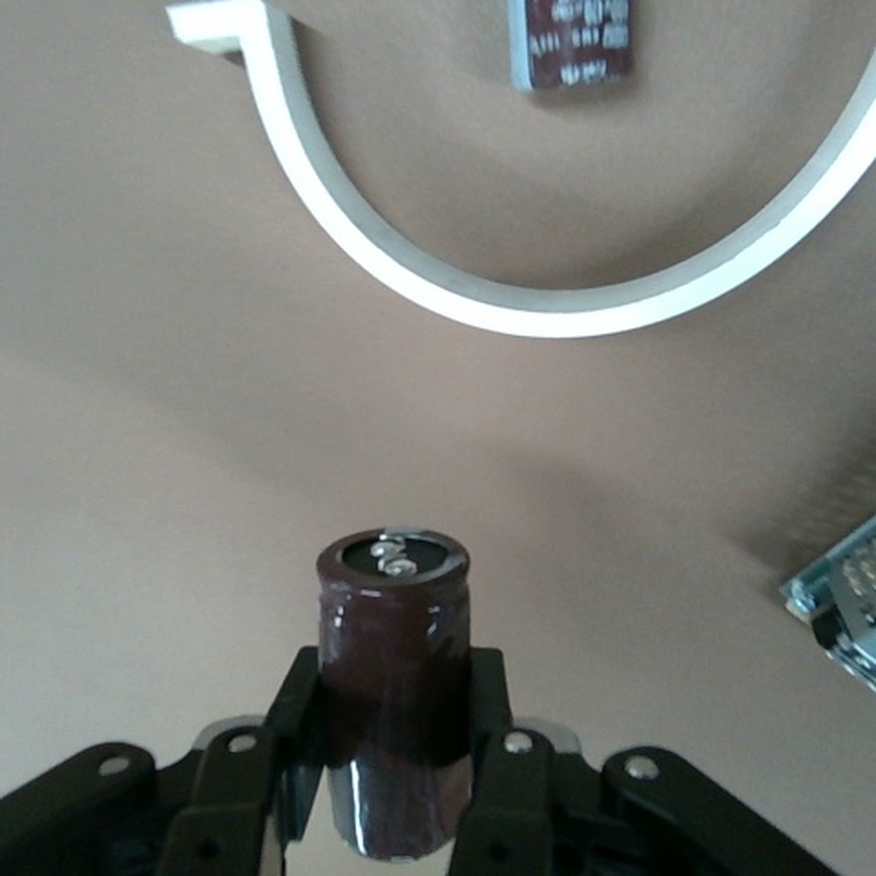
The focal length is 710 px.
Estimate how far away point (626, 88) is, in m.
0.18
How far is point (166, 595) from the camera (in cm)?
30.2
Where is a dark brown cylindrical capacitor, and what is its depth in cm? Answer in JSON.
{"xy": [391, 685], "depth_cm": 13.1}
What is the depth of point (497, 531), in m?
0.25
